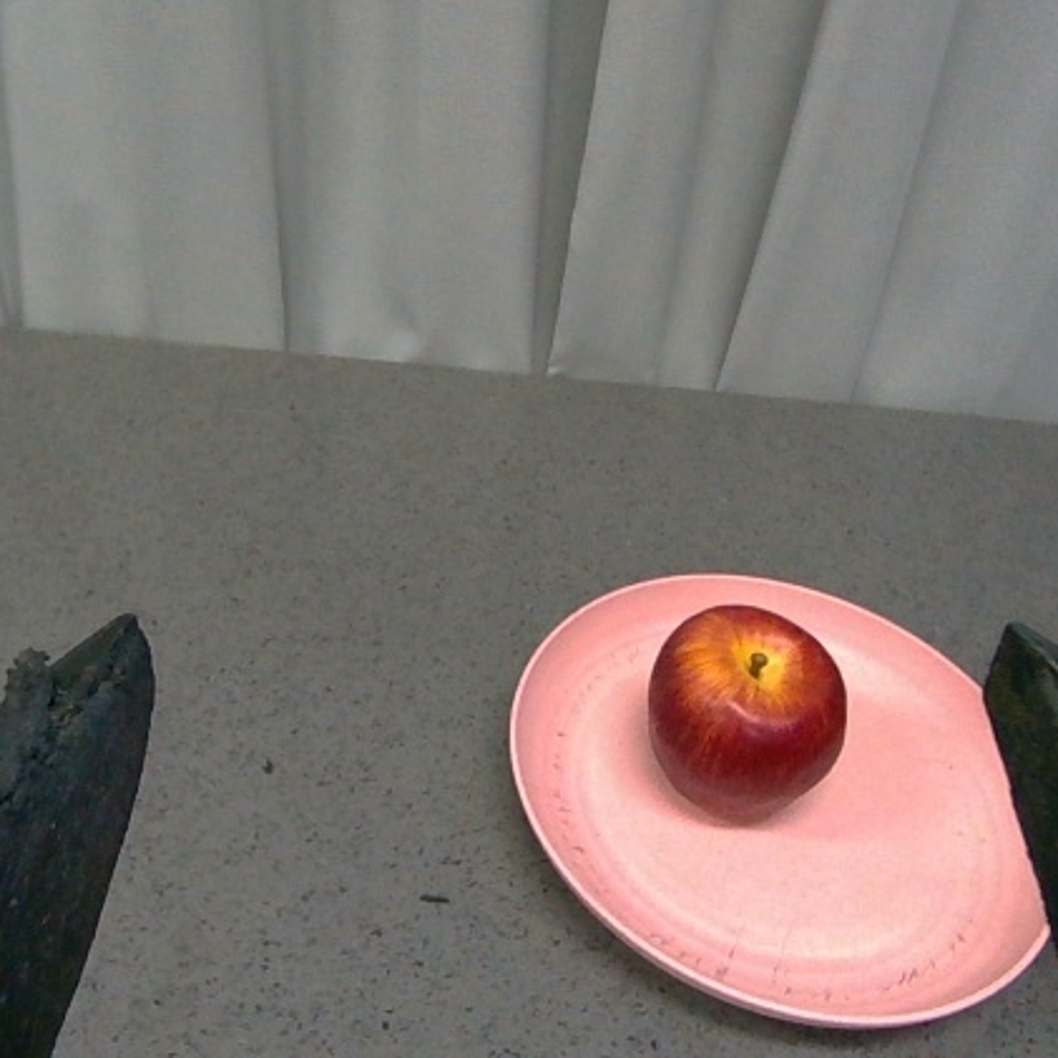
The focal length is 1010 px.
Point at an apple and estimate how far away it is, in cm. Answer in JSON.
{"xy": [747, 692], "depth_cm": 39.0}
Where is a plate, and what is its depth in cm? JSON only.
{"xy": [880, 905], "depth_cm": 38.9}
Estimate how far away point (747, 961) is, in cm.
36.7
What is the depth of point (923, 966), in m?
0.37
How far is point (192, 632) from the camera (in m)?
0.51
